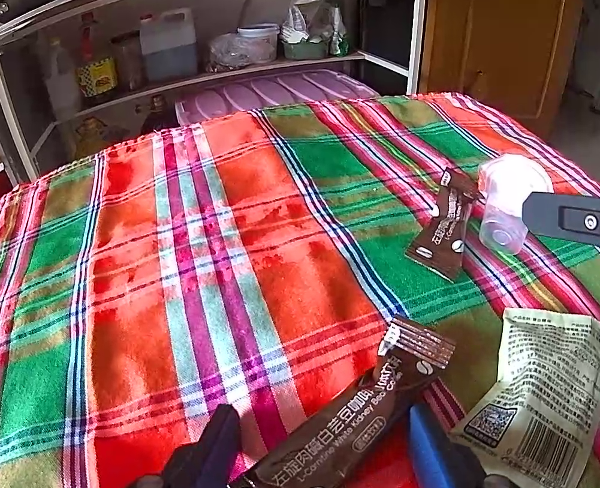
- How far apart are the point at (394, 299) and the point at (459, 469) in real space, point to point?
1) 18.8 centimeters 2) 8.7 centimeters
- 2
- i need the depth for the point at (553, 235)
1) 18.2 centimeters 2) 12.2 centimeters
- 2
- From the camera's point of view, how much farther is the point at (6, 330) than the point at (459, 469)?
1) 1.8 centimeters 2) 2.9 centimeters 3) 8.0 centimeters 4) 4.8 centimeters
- 3
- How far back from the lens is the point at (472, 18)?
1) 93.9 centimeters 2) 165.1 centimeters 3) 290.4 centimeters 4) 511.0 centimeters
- 1
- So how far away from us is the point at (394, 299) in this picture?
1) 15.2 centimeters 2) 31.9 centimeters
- 1
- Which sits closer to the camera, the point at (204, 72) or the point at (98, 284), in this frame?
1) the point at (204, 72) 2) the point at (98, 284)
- 2
